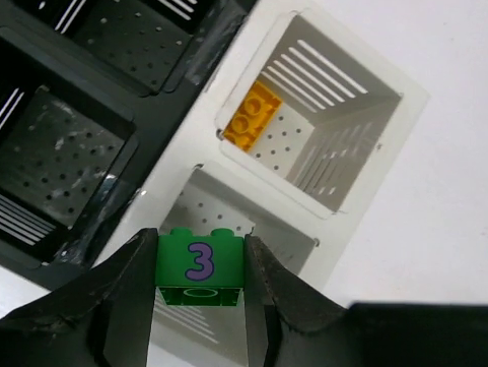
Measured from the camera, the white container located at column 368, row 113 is 9.8 in away.
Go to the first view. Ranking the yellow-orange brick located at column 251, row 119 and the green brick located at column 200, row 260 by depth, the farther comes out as the yellow-orange brick.
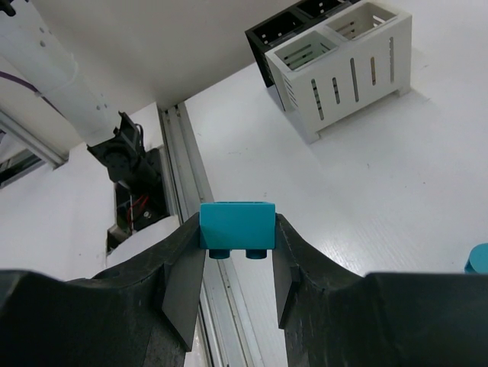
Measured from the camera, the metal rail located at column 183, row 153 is 24.6 in away.
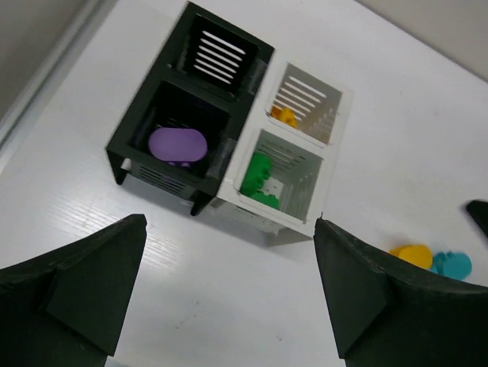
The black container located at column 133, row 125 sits 11.0 in from the camera.
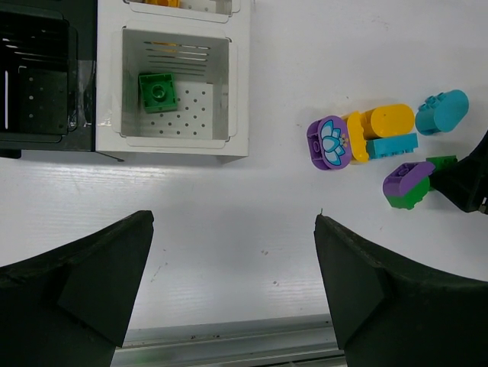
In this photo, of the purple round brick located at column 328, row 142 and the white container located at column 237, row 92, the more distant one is the purple round brick.
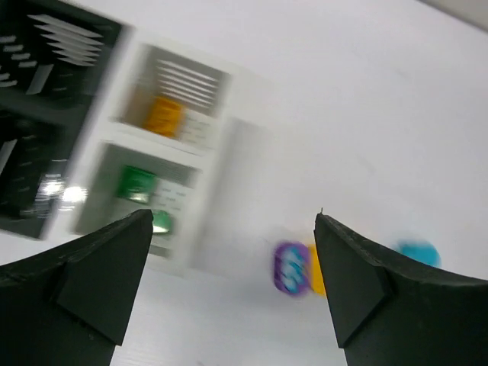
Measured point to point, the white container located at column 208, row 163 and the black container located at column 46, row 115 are 5.0 in apart.
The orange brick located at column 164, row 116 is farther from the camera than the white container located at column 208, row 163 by 3.4 in.
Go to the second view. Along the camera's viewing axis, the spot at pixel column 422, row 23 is 23.3 in out.
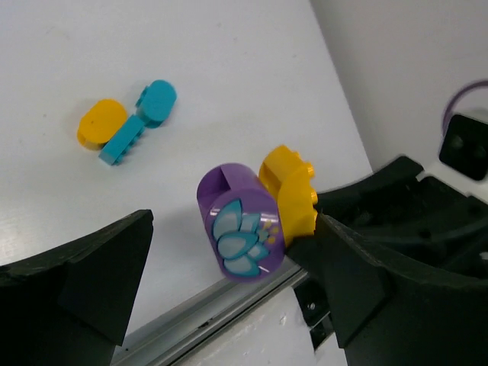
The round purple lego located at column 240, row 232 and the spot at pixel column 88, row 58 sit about 14.4 in from each other.
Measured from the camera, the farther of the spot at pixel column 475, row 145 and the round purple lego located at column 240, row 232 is the spot at pixel column 475, row 145.
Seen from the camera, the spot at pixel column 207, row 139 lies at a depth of 18.4 in.
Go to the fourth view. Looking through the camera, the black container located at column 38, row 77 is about 11.1 in away.
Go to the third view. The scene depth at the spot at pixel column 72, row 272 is 3.4 in.
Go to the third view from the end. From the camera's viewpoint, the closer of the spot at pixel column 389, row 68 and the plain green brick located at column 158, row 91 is the plain green brick located at column 158, row 91.
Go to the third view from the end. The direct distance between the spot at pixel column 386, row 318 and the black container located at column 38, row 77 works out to 13.4 in.
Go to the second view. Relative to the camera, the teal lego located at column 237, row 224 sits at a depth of 4.8 in.
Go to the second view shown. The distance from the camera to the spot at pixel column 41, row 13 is 23.3 in.
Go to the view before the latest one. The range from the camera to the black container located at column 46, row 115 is 8.9 in.
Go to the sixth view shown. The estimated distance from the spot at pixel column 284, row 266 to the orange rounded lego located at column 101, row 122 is 14.1 in.
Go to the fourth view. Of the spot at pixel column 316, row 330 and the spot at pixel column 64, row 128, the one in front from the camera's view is the spot at pixel column 64, row 128.
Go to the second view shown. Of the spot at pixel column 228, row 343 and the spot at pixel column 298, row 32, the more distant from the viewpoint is the spot at pixel column 298, row 32.
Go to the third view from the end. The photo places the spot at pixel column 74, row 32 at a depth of 7.7 in.
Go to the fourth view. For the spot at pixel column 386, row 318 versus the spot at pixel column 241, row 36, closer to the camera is the spot at pixel column 386, row 318.
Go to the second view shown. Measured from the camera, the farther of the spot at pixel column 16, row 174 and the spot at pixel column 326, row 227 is the spot at pixel column 16, row 174.
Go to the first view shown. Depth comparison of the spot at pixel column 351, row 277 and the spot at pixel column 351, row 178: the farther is the spot at pixel column 351, row 277.
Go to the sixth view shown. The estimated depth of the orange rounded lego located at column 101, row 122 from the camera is 13.9 in.
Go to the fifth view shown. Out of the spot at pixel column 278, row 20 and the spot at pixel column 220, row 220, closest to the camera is the spot at pixel column 220, row 220.
